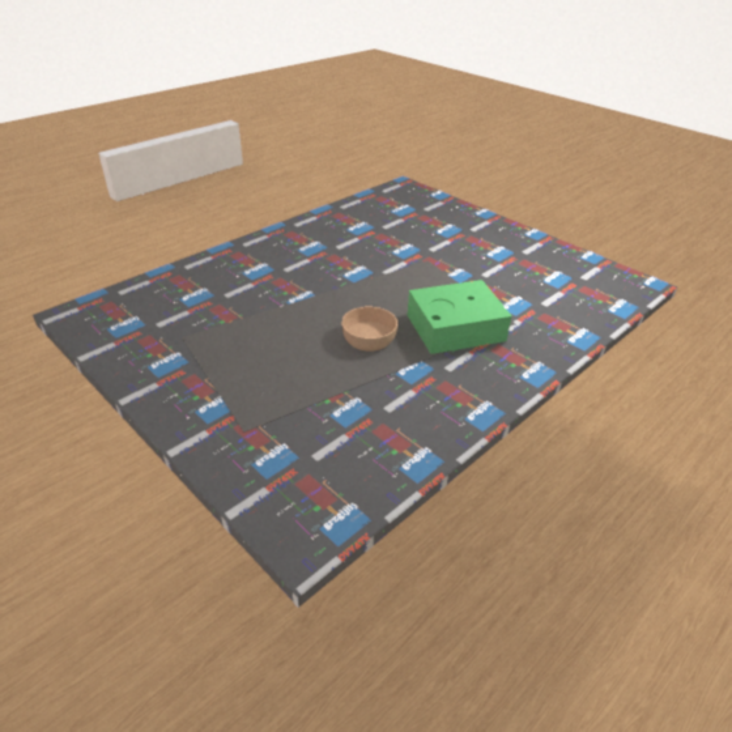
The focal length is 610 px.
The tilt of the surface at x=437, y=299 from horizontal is 5 deg.
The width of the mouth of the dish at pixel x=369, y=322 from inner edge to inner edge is 4 inches.
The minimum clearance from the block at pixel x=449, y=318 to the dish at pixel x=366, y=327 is 2 inches.
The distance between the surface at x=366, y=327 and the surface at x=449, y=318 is 7 inches.
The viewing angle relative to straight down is 51 deg.
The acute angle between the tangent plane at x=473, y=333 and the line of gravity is 0 deg.
